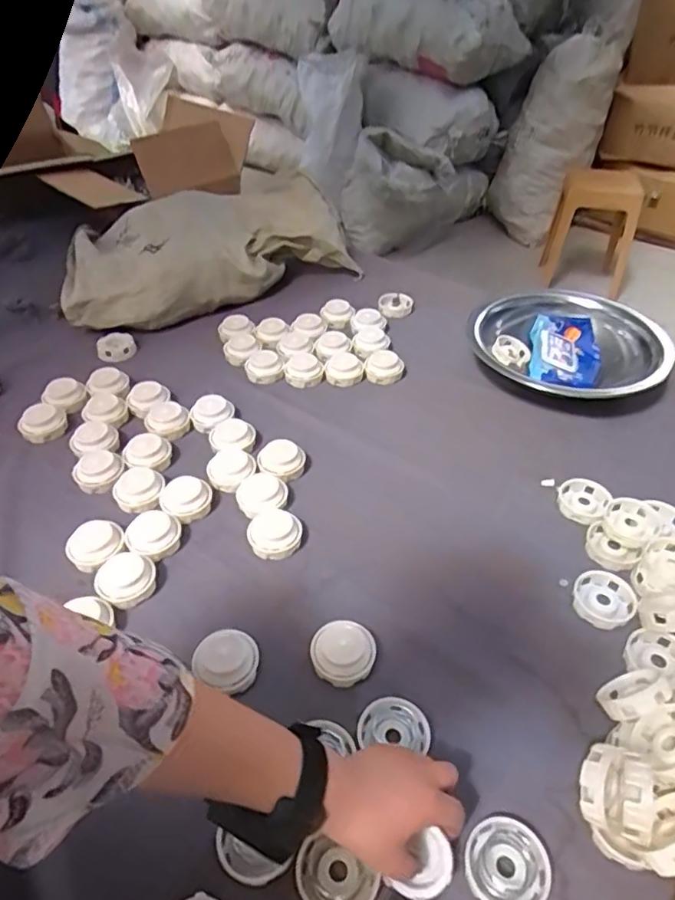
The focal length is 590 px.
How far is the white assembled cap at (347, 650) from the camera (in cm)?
57.4
